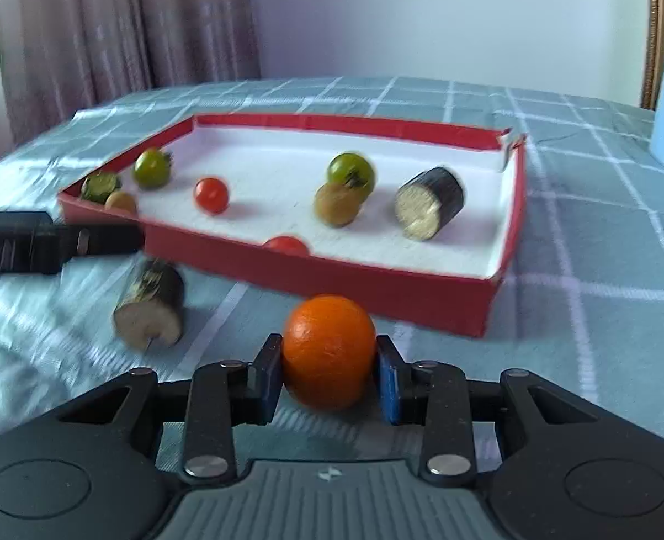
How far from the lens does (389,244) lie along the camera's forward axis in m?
0.242

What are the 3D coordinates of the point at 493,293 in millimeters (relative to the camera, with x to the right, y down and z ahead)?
(67, 10, 163)

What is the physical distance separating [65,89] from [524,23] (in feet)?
3.896

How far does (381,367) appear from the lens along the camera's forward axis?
4.49 inches

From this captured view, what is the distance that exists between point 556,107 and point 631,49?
56.3 centimetres

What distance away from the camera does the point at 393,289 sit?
0.591ft

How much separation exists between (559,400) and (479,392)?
2.0 centimetres

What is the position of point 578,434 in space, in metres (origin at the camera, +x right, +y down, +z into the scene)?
(0.044, 0.030, 0.060)

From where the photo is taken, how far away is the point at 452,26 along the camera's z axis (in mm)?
928

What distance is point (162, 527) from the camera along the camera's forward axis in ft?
0.144

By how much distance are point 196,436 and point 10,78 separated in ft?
3.351

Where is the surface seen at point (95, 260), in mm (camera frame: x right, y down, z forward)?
(-163, -4, 252)

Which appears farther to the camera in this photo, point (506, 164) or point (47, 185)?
point (47, 185)

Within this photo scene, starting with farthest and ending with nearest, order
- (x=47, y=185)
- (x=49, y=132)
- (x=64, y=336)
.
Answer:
(x=49, y=132), (x=47, y=185), (x=64, y=336)

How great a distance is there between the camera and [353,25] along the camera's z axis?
42.05 inches

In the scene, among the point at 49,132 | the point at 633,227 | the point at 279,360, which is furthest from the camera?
the point at 49,132

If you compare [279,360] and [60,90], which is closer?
[279,360]

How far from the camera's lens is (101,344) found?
0.190 metres

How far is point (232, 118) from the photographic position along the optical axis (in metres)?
0.383

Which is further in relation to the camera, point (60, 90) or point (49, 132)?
point (60, 90)

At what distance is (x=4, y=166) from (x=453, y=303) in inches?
25.41

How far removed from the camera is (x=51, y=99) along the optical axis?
0.810 m

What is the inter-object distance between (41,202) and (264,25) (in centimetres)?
115.5
